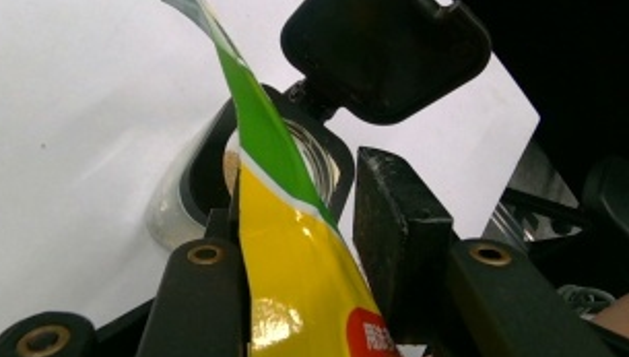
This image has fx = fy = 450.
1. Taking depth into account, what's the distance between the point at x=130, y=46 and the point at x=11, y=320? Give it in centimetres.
16.6
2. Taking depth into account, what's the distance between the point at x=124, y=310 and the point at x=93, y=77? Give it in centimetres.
13.3
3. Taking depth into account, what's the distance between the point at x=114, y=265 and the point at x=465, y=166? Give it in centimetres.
30.1
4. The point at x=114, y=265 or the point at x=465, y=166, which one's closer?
point at x=114, y=265
